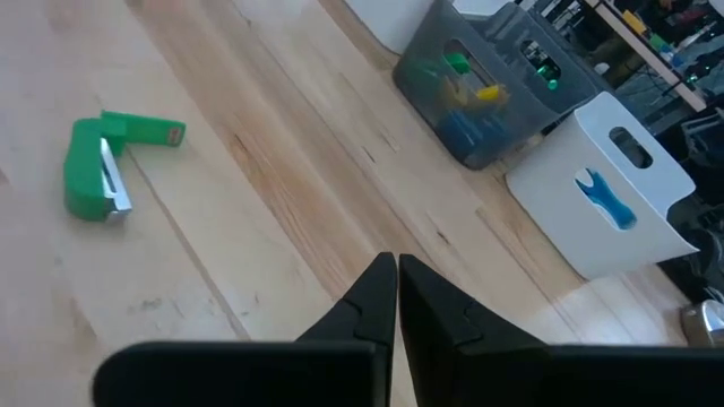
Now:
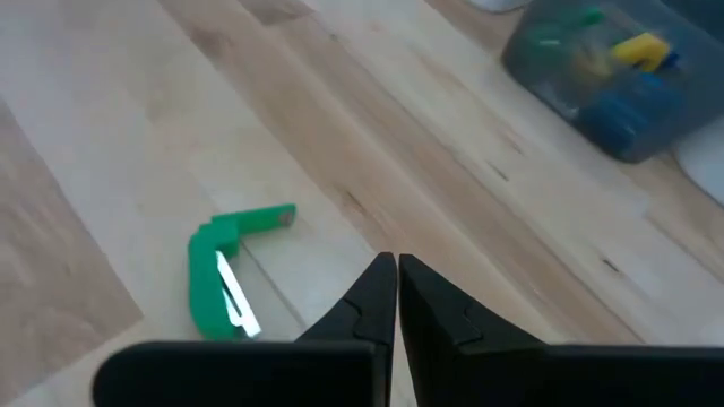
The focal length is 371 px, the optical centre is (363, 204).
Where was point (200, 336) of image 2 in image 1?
[68, 212]
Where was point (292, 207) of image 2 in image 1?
[182, 126]
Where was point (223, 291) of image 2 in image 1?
[101, 170]
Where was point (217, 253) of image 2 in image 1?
[102, 140]
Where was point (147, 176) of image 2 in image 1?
[38, 74]
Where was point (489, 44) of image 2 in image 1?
[379, 65]
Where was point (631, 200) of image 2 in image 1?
[468, 199]
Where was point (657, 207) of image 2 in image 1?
[486, 208]
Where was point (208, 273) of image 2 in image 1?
[89, 152]
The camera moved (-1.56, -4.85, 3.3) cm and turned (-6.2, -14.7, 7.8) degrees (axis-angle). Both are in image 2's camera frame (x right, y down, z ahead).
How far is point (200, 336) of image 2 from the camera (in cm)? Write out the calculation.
Same point in image 1: (68, 212)
Lens distortion: small
Corrected for the turn = (68, 212) rotated by (6.2, 14.7, -7.8) degrees = (200, 202)
Shift in y = 202 - 336 = -134 px
Pixels from centre = 202 - 204 = -2 px
Depth = (focal length * move down - pixels from centre * move ahead) / shift = (371 * (-4.85) - (-2) * 3.3) / (-134) = (-1799.35 - (-6.6)) / (-134) = -1792.75 / (-134) = 13.4 cm
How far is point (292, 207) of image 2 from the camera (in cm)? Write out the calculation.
Same point in image 1: (182, 126)
Lens distortion: small
Corrected for the turn = (182, 126) rotated by (6.2, 14.7, -7.8) degrees = (275, 110)
Shift in y = 110 - 207 = -97 px
Pixels from centre = 110 - 204 = -94 px
Depth = (focal length * move down - pixels from centre * move ahead) / shift = (371 * (-4.85) - (-94) * 3.3) / (-97) = (-1799.35 - (-310.2)) / (-97) = -1489.15 / (-97) = 15.4 cm
